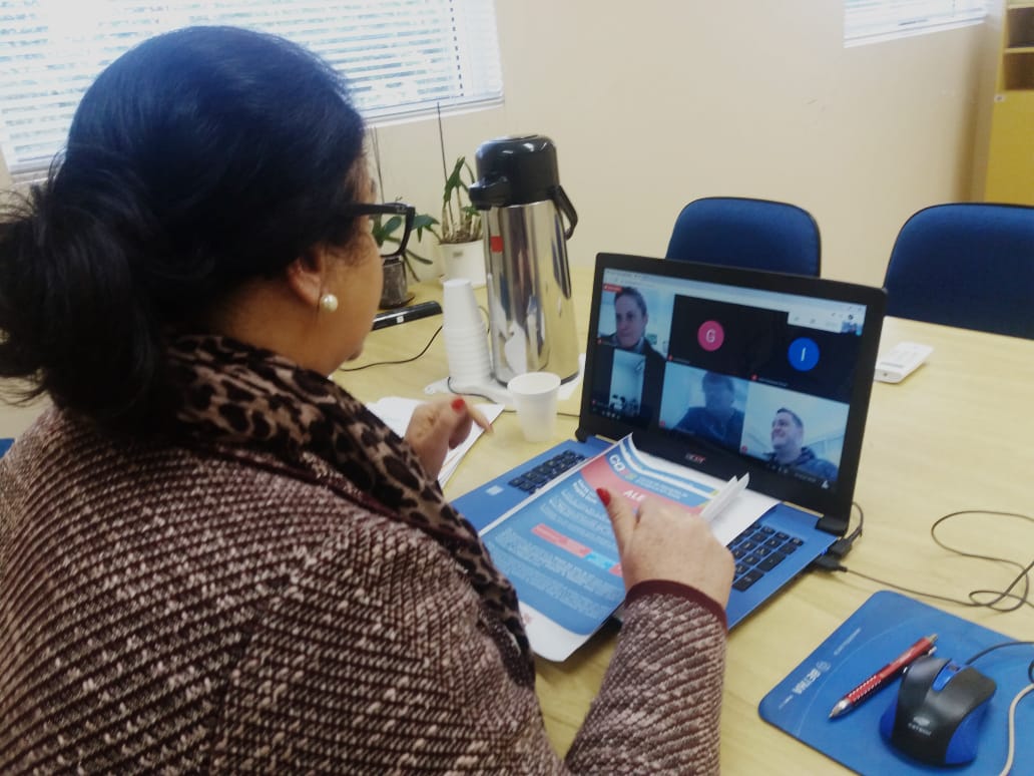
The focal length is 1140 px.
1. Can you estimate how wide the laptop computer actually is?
0.41 metres wide.
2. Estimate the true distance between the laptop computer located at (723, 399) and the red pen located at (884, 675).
Straight line: 0.40 metres.
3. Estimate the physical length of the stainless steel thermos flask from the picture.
Roughly 0.35 metres.
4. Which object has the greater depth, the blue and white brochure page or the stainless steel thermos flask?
That's the stainless steel thermos flask.
